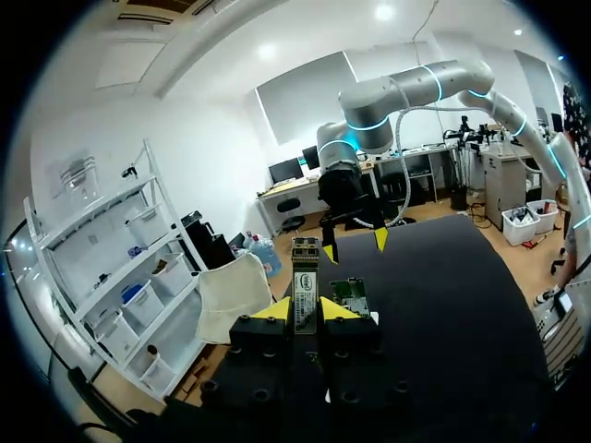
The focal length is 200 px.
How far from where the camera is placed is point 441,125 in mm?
2094

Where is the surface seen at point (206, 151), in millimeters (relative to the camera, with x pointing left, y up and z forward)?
(1309, 989, 2223)

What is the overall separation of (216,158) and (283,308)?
275.5 cm

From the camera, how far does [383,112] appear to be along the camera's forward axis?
0.332m

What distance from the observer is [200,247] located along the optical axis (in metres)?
1.627

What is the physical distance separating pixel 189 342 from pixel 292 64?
3.729 metres

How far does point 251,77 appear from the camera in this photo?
2.229 m

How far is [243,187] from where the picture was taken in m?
2.808

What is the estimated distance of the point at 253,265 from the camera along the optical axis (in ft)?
4.175

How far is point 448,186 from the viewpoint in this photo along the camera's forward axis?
7.557 ft

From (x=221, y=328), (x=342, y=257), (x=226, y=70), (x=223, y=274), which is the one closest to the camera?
(x=342, y=257)

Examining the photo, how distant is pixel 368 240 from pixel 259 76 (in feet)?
9.936

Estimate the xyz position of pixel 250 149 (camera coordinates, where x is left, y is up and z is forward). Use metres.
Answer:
(0.915, 1.308, 3.038)

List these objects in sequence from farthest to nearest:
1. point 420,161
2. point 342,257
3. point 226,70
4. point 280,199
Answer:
point 280,199 → point 420,161 → point 226,70 → point 342,257

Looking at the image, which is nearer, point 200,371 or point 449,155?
point 200,371

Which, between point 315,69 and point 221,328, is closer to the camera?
point 221,328

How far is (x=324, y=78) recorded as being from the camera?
2.390 metres

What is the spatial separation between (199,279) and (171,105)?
7.074 ft

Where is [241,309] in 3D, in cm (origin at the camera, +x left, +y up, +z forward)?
(43.7, -58.1, 120.9)

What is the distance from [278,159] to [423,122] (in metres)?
2.541

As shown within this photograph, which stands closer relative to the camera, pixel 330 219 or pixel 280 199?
pixel 330 219

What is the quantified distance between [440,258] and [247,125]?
3.454 m

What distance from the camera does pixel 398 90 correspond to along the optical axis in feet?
0.954
